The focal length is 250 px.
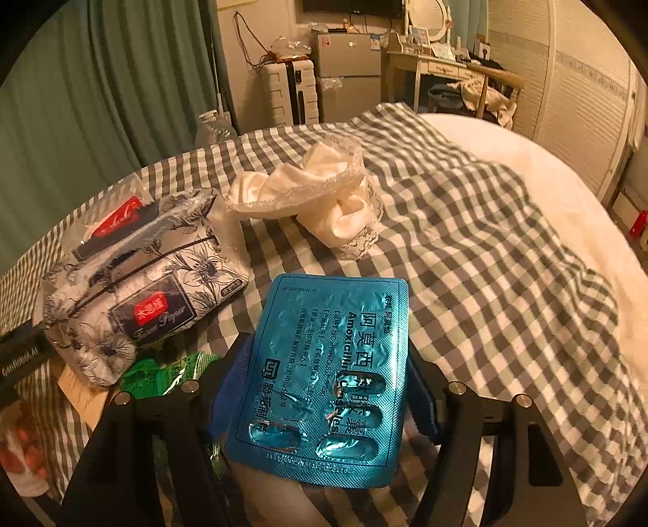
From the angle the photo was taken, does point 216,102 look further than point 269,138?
Yes

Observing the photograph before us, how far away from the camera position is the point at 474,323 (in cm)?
12.0

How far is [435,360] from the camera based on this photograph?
0.366ft

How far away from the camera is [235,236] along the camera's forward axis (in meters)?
0.136

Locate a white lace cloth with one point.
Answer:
[324, 191]

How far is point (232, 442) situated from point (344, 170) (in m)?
0.135

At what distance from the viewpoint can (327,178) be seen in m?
0.120

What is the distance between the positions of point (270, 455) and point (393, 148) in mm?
256

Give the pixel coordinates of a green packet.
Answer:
(170, 372)

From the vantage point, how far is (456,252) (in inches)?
5.84

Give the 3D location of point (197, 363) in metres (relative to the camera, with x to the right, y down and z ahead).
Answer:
(-0.055, 0.040, 0.093)

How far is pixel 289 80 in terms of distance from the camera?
1.043 m

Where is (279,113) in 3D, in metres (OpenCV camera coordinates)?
(-0.252, -0.888, 1.187)

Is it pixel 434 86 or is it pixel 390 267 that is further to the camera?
pixel 434 86

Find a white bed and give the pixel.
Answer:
(526, 161)

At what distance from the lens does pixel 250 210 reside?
0.117 m

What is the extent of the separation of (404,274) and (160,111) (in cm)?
194.9

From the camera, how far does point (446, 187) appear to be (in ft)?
0.567

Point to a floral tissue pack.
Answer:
(133,291)

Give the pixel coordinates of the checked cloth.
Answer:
[487,264]

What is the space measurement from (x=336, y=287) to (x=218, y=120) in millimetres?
1347

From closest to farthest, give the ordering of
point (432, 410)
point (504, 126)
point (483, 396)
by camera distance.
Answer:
point (432, 410) < point (483, 396) < point (504, 126)
